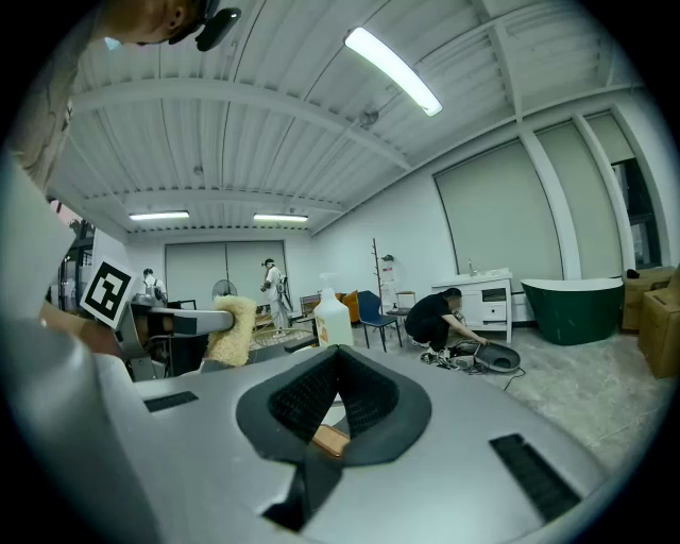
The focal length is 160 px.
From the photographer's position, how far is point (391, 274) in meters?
2.981

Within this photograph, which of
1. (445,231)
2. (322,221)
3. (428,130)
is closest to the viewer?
(428,130)

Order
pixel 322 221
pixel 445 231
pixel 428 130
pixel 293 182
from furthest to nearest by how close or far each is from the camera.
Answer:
pixel 322 221
pixel 293 182
pixel 445 231
pixel 428 130

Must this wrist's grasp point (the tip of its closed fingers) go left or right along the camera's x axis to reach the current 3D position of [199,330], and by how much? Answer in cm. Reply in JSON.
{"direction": "left", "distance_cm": 15.6}

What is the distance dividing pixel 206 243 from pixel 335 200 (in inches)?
147.50

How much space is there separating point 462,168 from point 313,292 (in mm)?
4815

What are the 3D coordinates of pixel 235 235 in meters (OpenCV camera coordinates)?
(-2.974, -0.967, 4.067)

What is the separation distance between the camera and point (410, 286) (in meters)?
2.804

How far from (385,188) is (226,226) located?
13.918 ft

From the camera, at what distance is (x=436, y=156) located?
6.634 feet

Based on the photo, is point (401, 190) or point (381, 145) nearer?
point (381, 145)

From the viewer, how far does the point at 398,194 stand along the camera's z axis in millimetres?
2873

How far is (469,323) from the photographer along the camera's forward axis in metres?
1.645

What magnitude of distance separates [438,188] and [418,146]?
790mm

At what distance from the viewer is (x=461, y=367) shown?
1167 millimetres

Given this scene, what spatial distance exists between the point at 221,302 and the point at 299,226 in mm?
5092

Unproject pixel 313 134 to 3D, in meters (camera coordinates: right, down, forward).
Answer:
(-0.333, -1.760, 1.718)

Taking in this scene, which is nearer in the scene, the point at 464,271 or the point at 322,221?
the point at 464,271

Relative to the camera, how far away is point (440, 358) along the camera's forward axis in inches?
54.37

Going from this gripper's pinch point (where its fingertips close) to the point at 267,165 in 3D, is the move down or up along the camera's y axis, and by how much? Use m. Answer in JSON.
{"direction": "up", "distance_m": 1.667}

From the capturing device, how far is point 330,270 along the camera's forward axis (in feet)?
15.263

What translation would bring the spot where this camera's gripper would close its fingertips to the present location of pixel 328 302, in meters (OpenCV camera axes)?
(-0.020, 0.030, 0.290)

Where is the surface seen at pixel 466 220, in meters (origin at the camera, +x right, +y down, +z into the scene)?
(1.977, -0.757, 2.051)

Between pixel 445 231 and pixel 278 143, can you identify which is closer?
pixel 278 143

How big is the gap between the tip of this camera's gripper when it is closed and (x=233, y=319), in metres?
0.160

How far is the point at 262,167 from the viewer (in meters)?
2.130

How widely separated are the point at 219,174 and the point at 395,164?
299.8 cm
